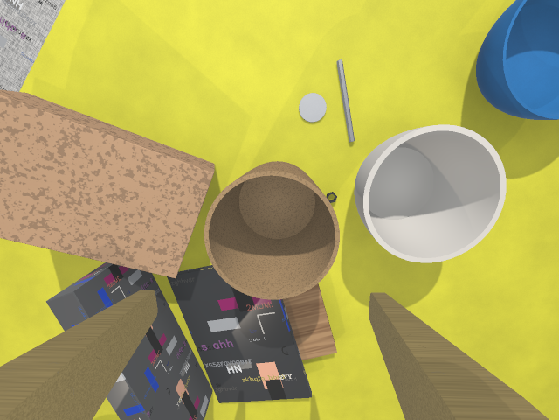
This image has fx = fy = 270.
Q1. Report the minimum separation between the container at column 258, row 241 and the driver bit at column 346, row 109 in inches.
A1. 2.0

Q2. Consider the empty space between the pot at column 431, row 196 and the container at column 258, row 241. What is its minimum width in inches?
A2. 1.0

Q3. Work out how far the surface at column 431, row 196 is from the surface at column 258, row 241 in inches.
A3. 6.8

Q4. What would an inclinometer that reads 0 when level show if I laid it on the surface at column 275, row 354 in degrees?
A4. 9

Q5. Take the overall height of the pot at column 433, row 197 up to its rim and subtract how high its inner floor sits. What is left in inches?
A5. 2.6

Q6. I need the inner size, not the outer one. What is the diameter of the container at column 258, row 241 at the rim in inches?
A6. 3.1

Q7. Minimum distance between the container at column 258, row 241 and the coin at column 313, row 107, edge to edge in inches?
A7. 1.7

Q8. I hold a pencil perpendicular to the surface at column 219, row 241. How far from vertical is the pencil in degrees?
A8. 90

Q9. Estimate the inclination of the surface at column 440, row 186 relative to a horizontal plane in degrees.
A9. 70

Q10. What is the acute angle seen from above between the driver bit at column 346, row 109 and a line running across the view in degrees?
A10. 77

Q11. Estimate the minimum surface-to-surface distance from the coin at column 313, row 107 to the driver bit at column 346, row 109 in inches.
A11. 0.6

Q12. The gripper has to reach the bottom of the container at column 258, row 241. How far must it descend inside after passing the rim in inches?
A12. 4.2

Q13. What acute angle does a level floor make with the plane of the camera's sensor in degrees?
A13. 14

